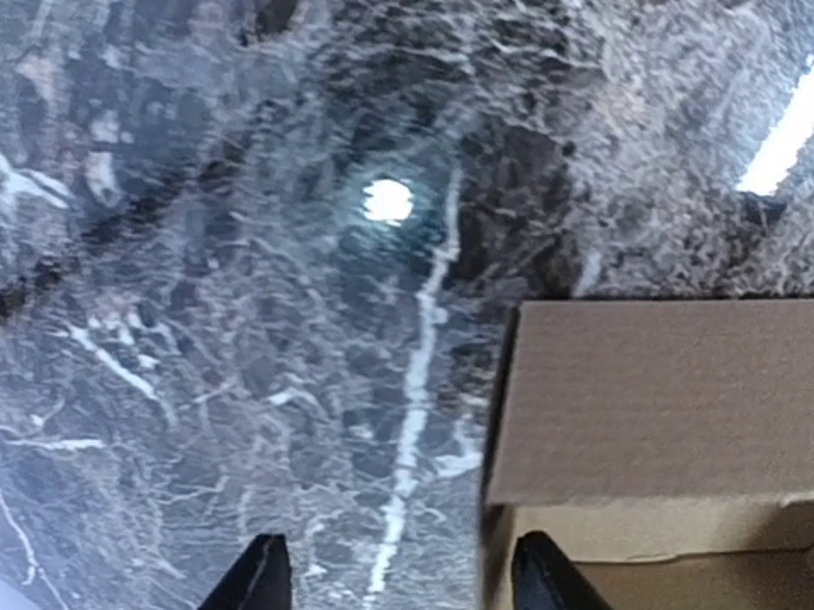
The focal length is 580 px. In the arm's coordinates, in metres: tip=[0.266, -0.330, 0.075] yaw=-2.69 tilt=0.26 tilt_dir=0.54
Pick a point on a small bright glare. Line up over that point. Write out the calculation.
Small bright glare: at (386, 203)
Going straight down, the gripper lands at: (466, 367)
Offset right in the image ≈ -0.019 m
Offset up in the image ≈ 0.043 m
Image right, in the arm's axes = (cos(yaw), sin(yaw)) = (cos(-2.69), sin(-2.69)) = (-0.900, -0.436)
Image up, in the arm's axes = (-sin(yaw), cos(yaw)) = (0.436, -0.900)
Move = offset right × image right + offset up × image up = -0.019 × (-0.900, -0.436) + 0.043 × (0.436, -0.900) = (0.036, -0.030) m
New position = tip + move = (0.266, -0.330) + (0.036, -0.030) = (0.302, -0.360) m
Length of the move = √(0.036² + (-0.030)²) = 0.047 m
Lined up to begin with (within 0.02 m)? 0.047 ≥ 0.02, so no
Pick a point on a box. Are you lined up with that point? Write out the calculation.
Box: at (734, 461)
Going straight down, the gripper lands at: (466, 367)
Offset right in the image ≈ 0.053 m
Offset up in the image ≈ 0.022 m, after correcting for the viewing angle (in raw pixels, the point is below the landing spot)
Image right, in the arm's axes = (cos(yaw), sin(yaw)) = (cos(-2.69), sin(-2.69)) = (-0.900, -0.436)
Image up, in the arm's axes = (-sin(yaw), cos(yaw)) = (0.436, -0.900)
Move = offset right × image right + offset up × image up = 0.053 × (-0.900, -0.436) + 0.022 × (0.436, -0.900) = (-0.038, -0.043) m
New position = tip + move = (0.266, -0.330) + (-0.038, -0.043) = (0.228, -0.373) m
Length of the move = √((-0.038)² + (-0.043)²) = 0.057 m
Lined up (within 0.02 m)? 0.057 ≥ 0.02, so no
